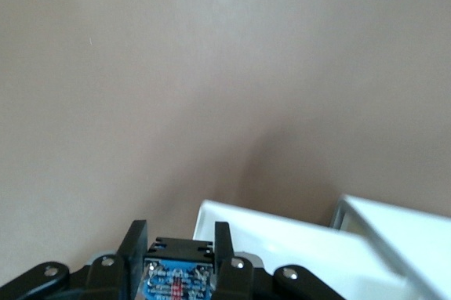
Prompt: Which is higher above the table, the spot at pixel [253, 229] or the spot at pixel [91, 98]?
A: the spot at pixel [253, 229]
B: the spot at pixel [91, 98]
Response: A

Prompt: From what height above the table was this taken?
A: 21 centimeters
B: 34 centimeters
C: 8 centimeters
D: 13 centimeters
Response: B

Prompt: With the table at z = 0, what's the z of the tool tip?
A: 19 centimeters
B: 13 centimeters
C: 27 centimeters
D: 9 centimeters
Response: A

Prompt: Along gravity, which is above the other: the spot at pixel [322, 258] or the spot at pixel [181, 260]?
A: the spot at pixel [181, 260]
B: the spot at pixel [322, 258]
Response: A

